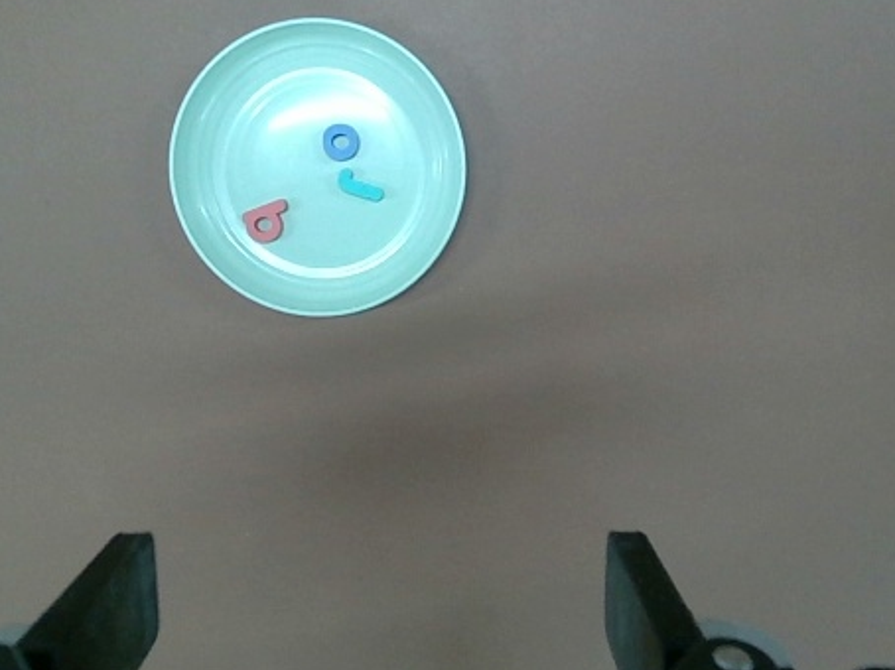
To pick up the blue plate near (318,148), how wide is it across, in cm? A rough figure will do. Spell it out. twenty centimetres
